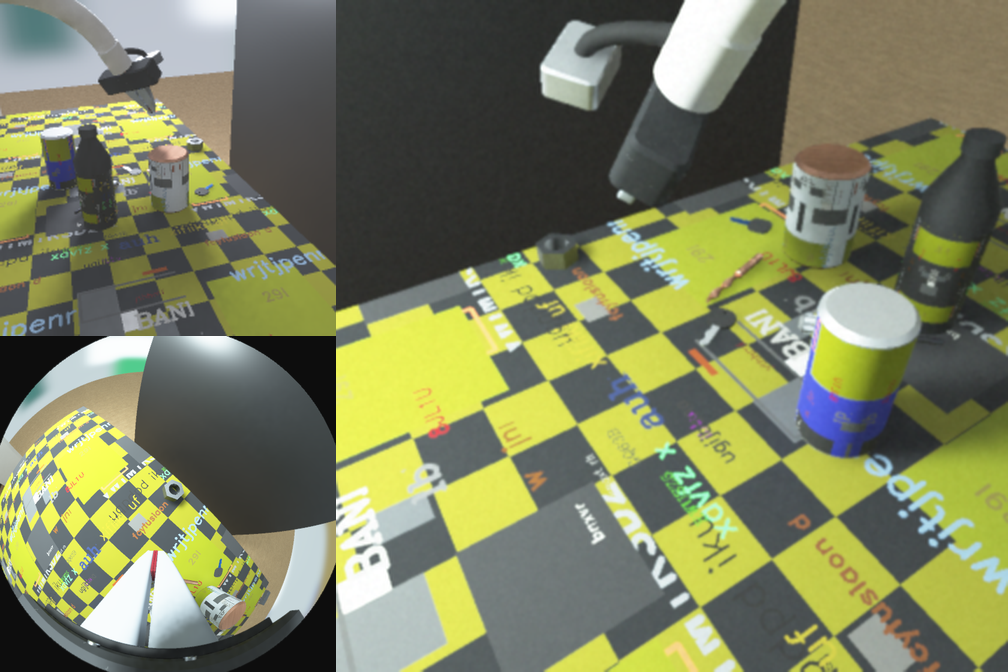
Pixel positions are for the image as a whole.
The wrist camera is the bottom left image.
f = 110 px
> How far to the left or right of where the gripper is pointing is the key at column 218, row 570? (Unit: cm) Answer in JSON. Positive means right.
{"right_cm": 14.0}
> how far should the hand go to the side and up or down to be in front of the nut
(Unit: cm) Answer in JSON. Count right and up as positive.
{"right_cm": 3.0, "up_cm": 4.0}
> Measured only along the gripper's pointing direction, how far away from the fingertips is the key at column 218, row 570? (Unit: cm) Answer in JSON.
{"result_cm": 9.9}
